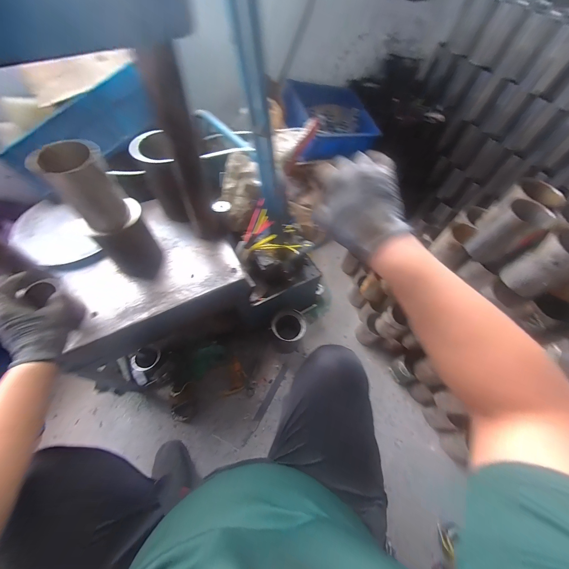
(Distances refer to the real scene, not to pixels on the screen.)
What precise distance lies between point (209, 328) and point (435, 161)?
134.9 cm

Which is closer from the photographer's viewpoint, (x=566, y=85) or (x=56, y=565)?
(x=56, y=565)

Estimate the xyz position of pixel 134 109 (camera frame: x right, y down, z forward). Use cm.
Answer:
(-37.9, -44.4, 61.4)

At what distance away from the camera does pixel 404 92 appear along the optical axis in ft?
3.80

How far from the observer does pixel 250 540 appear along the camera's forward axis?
10.18 inches

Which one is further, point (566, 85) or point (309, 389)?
point (566, 85)

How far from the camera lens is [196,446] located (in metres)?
0.80

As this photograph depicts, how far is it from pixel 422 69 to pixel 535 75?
16.52 inches

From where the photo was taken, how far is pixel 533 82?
0.87 m

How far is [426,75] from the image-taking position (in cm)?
109.0

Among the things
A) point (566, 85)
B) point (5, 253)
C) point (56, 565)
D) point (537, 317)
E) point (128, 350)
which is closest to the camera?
point (56, 565)

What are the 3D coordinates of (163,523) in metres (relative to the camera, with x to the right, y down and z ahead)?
(-0.174, 0.343, 0.348)

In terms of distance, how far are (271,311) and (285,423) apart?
0.49 metres

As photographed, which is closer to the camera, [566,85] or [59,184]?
[59,184]

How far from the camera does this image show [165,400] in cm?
84.2

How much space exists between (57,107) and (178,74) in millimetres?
414

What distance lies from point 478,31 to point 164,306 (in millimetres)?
1494

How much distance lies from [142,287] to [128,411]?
0.53 meters

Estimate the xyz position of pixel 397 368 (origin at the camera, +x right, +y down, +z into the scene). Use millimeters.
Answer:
(418, 310, 893)

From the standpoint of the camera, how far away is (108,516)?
38.5 cm

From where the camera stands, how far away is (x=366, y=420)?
492mm

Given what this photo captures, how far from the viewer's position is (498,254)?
55.7 centimetres

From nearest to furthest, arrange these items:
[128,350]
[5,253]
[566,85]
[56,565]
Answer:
[56,565], [5,253], [128,350], [566,85]
